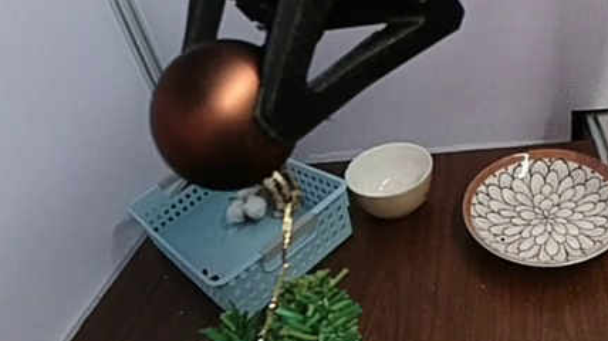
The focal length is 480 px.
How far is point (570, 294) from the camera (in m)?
0.407
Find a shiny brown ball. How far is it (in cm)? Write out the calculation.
Position in the image: (212, 139)
Edges: (192, 48), (239, 188)
Span in pixels = sqrt((239 - 192)^2 + (188 - 48)^2) = 148 px
True span: about 4.4 cm
Depth = focal length * true span / span in pixels = 480 * 4.4 / 148 = 14.3 cm
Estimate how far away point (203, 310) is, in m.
0.592
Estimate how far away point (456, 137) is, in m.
0.745
